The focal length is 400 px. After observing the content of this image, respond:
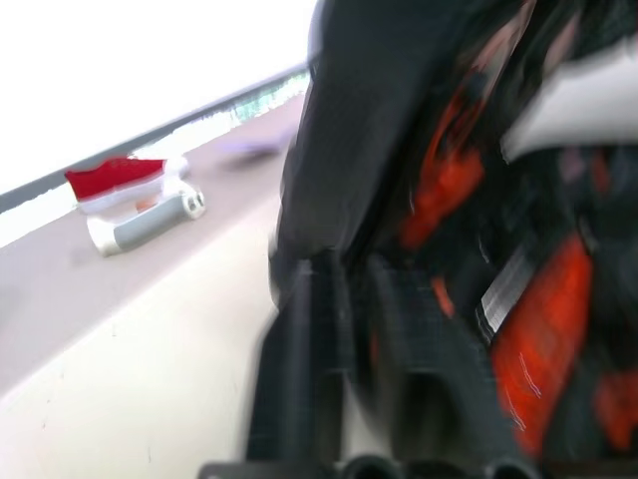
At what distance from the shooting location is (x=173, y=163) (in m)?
0.487

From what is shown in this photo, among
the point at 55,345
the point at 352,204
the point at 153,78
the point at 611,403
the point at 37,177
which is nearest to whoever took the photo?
the point at 352,204

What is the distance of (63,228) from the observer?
42.6 centimetres

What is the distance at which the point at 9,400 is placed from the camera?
0.200 meters

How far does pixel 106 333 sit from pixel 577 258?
0.800 ft

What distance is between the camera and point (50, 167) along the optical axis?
62.6cm

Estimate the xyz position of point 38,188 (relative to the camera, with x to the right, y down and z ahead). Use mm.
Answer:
(-453, -87, 625)

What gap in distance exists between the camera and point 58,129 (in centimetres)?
63.7

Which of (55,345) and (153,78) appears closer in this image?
(55,345)

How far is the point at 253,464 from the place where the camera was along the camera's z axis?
0.055 meters

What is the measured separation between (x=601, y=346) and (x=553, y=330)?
0.016 metres

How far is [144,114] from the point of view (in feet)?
2.466

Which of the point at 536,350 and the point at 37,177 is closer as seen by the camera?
the point at 536,350

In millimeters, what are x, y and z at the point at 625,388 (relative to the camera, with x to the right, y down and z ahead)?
(93, 45, 118)

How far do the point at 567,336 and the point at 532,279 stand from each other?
2.2cm

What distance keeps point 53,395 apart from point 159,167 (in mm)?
344

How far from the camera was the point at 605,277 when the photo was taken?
0.446ft

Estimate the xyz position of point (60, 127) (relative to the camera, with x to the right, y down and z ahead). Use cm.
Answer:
(-42.7, -18.9, 63.9)

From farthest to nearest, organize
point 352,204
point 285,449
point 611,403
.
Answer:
point 611,403 > point 352,204 > point 285,449

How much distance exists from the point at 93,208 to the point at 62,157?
0.870 feet

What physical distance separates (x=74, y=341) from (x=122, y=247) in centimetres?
12.7

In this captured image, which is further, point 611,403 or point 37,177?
point 37,177

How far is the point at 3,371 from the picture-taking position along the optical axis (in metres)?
0.225
